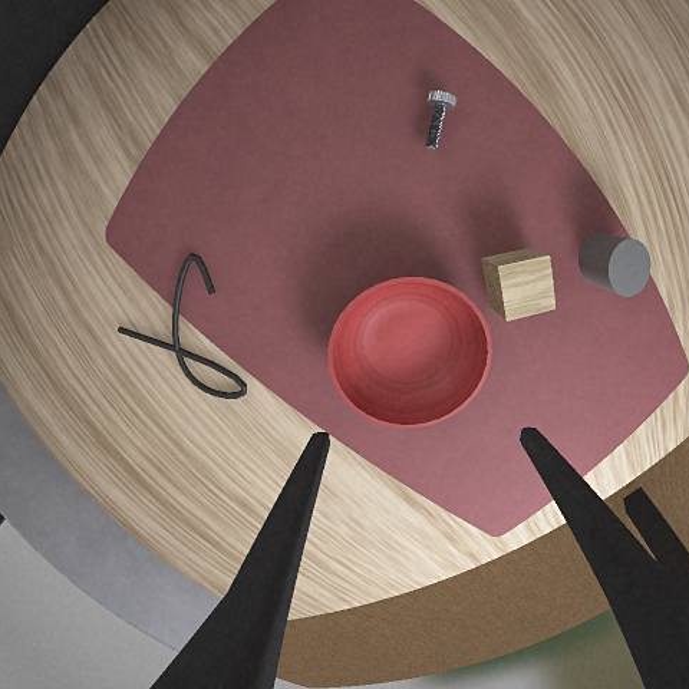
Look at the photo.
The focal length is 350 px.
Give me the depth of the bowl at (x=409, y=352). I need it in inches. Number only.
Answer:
10.1
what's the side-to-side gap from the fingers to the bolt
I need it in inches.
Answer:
0.8 to the right
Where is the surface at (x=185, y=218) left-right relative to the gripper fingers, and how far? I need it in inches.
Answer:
6.4 to the left
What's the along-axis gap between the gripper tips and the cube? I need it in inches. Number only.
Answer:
4.6
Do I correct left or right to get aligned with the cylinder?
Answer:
right
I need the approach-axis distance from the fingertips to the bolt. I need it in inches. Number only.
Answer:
5.0
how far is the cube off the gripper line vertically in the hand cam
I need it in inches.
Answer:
1.4 up
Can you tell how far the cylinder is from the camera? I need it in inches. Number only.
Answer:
7.7
